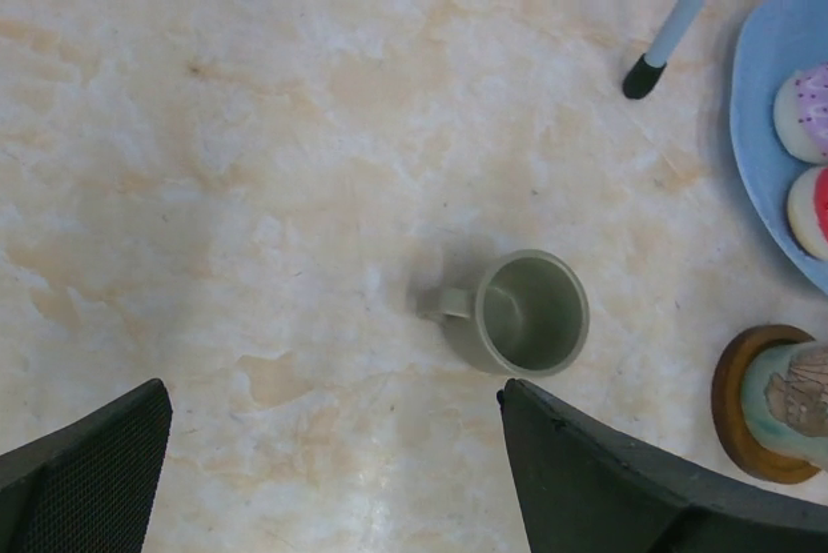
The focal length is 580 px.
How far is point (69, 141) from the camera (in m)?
0.29
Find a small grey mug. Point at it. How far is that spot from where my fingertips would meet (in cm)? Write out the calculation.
Where the fingertips would meet: at (335, 395), depth ≈ 14.9 cm
Small grey mug: at (511, 319), depth ≈ 33.8 cm
Forward = object depth − fingertip depth = 33.8 − 14.9 = 18.9 cm
Right of the fingertips ≈ 10.3 cm
Down from the fingertips ≈ -2.0 cm
Total distance = √(forward² + right² + down²) = √(18.9² + 10.3² + (-2.0)²) = 21.6 cm
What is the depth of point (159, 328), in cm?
29.2
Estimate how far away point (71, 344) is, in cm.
28.0
